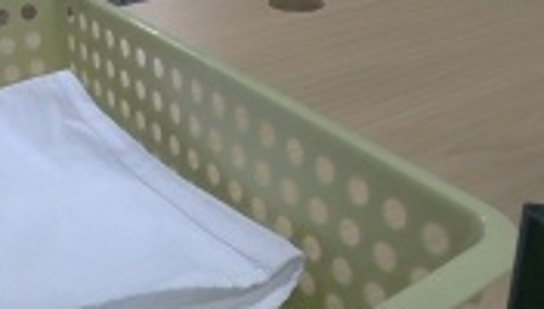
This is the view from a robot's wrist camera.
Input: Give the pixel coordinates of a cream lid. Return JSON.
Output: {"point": null}
